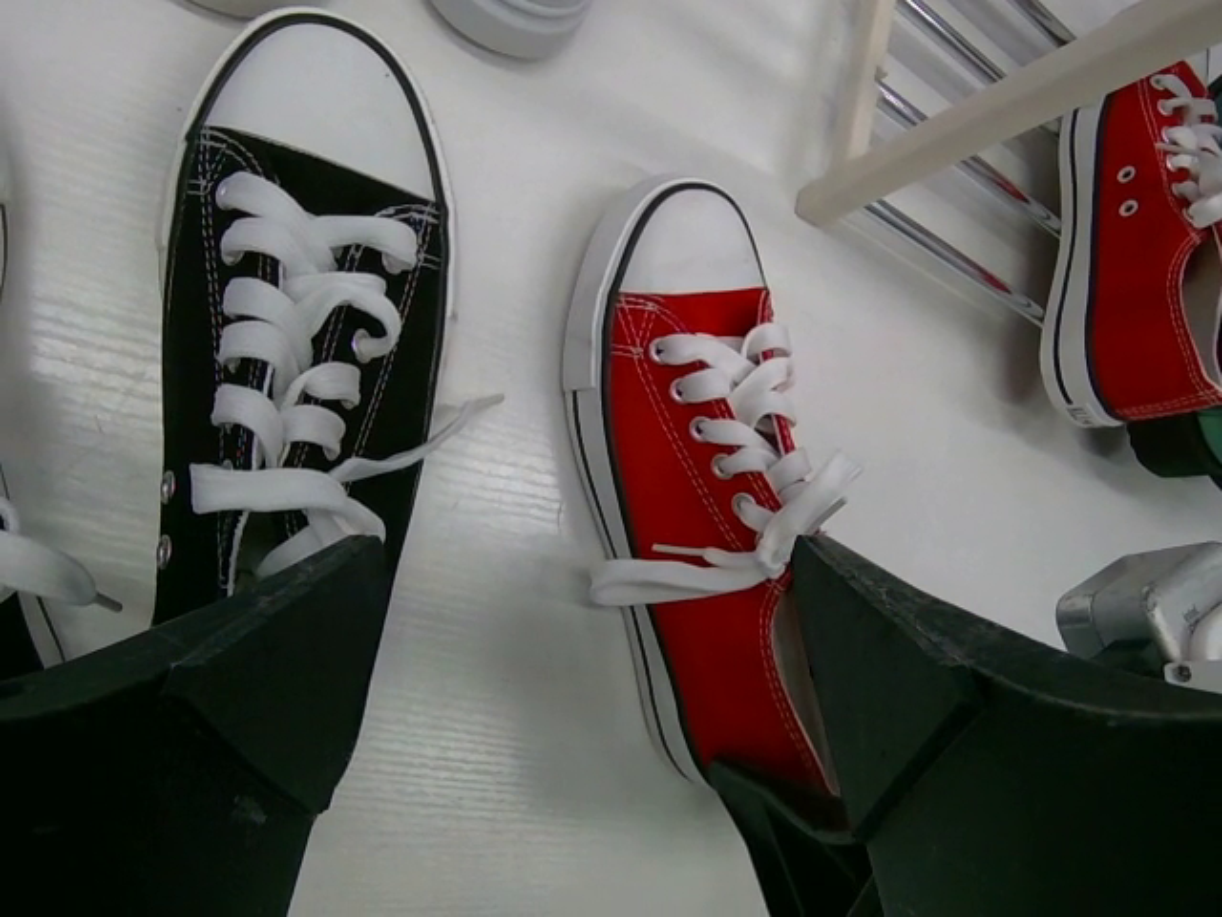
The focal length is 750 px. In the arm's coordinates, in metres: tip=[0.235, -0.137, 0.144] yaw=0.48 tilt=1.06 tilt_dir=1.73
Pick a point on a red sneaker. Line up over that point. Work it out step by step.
Red sneaker: pixel (707, 478)
Going straight down, the gripper lands at: (416, 546)
Error right in the image ≈ 0.094 m
Error up in the image ≈ 0.023 m
Image right, in the arm's axes = (cos(yaw), sin(yaw)) = (cos(0.48), sin(0.48)) = (0.887, 0.462)
Image up, in the arm's axes = (-sin(yaw), cos(yaw)) = (-0.462, 0.887)
Move = error right · image right + error up · image up = 0.094 · (0.887, 0.462) + 0.023 · (-0.462, 0.887) = (0.073, 0.064) m
New position = tip + move = (0.235, -0.137) + (0.073, 0.064) = (0.308, -0.073) m
Distance to move = √(0.073² + 0.064²) = 0.097 m
Lined up to begin with (within 0.02 m)? 0.097 ≥ 0.02, so no
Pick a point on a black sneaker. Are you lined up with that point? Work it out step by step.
Black sneaker: pixel (306, 344)
Going straight down, the gripper lands at: (416, 546)
Error right in the image ≈ -0.046 m
Error up in the image ≈ 0.052 m
Image right, in the arm's axes = (cos(yaw), sin(yaw)) = (cos(0.48), sin(0.48)) = (0.887, 0.462)
Image up, in the arm's axes = (-sin(yaw), cos(yaw)) = (-0.462, 0.887)
Move = error right · image right + error up · image up = -0.046 · (0.887, 0.462) + 0.052 · (-0.462, 0.887) = (-0.065, 0.025) m
New position = tip + move = (0.235, -0.137) + (-0.065, 0.025) = (0.170, -0.112) m
Distance to move = √((-0.065)² + 0.025²) = 0.070 m
Lined up (within 0.02 m)? 0.070 ≥ 0.02, so no
